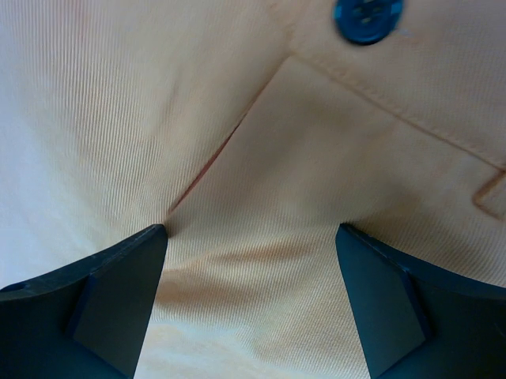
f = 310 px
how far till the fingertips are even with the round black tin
This image doesn't seem to have a round black tin in it.

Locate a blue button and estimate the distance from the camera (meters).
<365, 16>, 0.101 m

